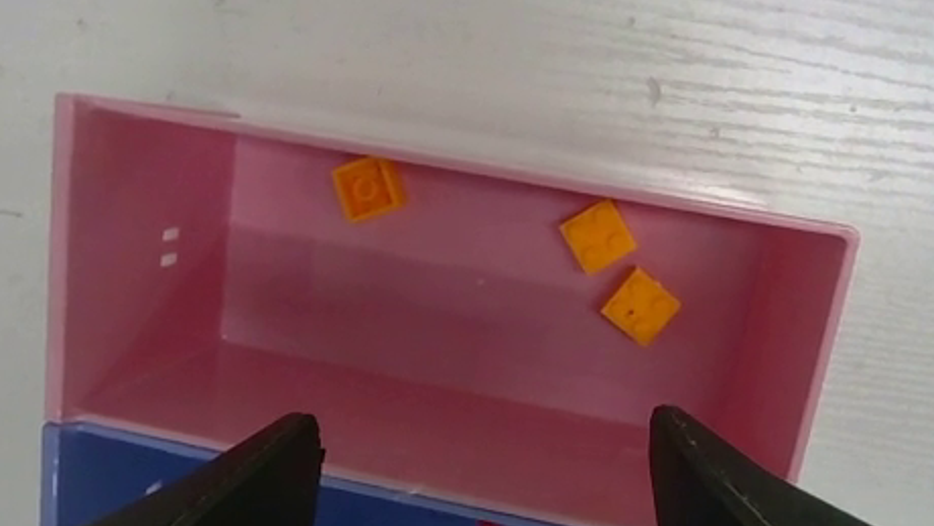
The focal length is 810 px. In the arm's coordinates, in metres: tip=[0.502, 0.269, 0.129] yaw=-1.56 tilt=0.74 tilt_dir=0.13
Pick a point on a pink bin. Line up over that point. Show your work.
Pink bin: pixel (437, 327)
Where the gripper would land: (529, 345)
Gap right in the image ≈ -0.027 m
Gap up in the image ≈ 0.005 m
Image right, in the arm's axes = (cos(yaw), sin(yaw)) = (cos(-1.56), sin(-1.56)) = (0.011, -1.000)
Image up, in the arm's axes = (-sin(yaw), cos(yaw)) = (1.000, 0.011)
Move = gap right * image right + gap up * image up = -0.027 * (0.011, -1.000) + 0.005 * (1.000, 0.011) = (0.005, 0.027) m
Target = tip + move = (0.502, 0.269) + (0.005, 0.027) = (0.507, 0.296) m
Distance to move = sqrt(0.005^2 + 0.027^2) = 0.027 m
Lined up before the move (within 0.02 m)? 0.027 >= 0.02, so no
